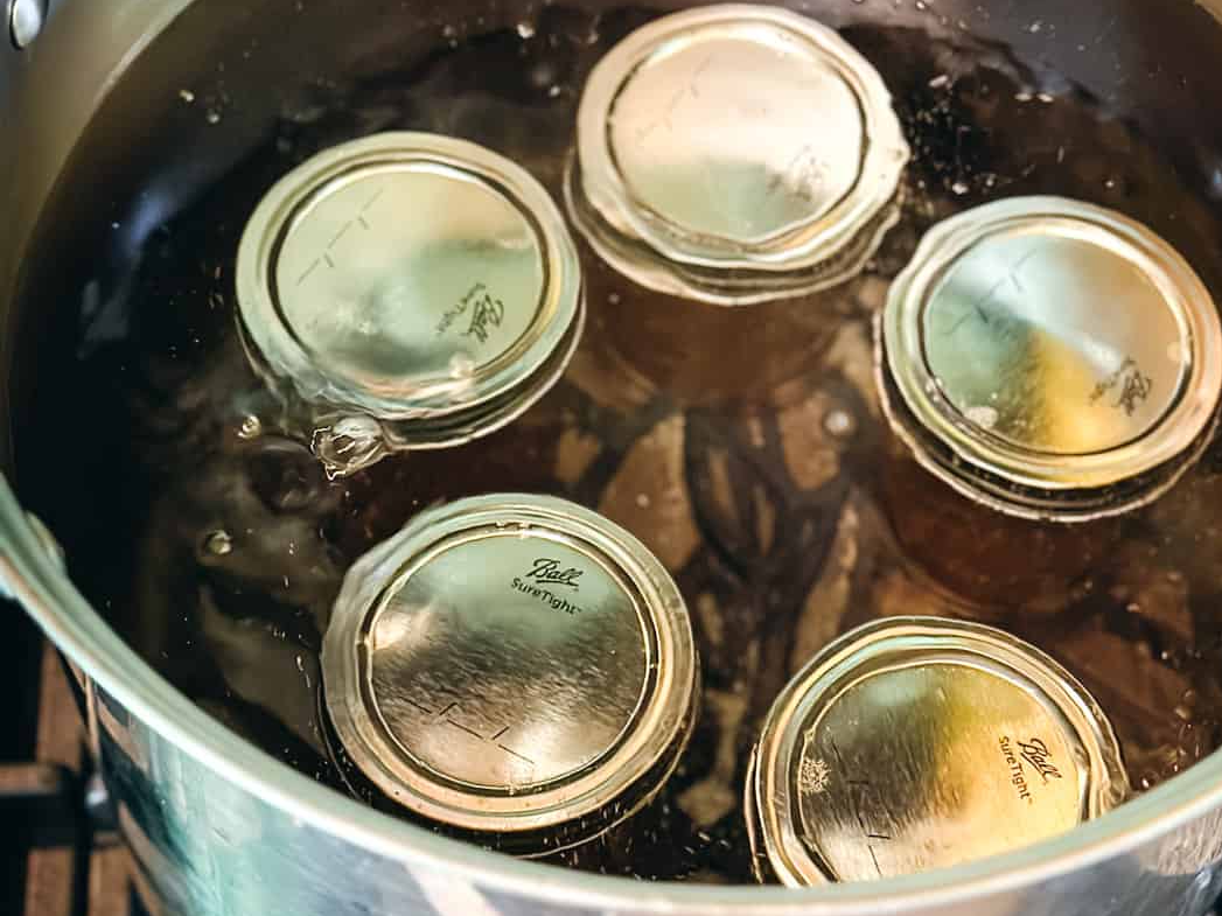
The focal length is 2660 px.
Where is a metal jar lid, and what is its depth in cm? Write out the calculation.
Position in the image: (924, 754)
Edge pixels: (749, 789), (1103, 719)
Apparent size = √((1103 - 749)² + (789 - 719)²) = 361 px
Physical size ≈ 7.0 cm
Depth = focal length · physical size / apparent size = 2660 · 7.0 / 361 = 51.6 cm
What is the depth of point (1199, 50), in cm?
60.7
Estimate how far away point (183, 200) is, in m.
0.58
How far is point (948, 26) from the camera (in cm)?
61.7
